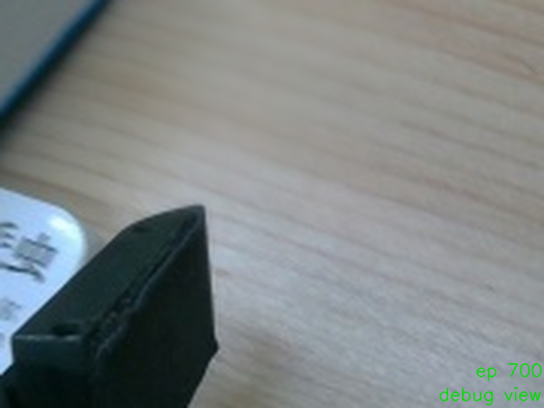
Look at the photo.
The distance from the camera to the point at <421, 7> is 14 centimeters.
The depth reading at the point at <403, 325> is 11 centimeters.
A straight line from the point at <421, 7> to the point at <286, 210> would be 6 centimeters long.
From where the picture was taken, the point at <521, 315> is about 11 centimeters away.
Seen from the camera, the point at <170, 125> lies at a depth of 14 centimeters.
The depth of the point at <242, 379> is 11 centimeters.
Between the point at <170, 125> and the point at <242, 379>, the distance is 5 centimeters.
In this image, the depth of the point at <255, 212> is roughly 13 centimeters.
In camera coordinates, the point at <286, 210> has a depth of 13 centimeters.
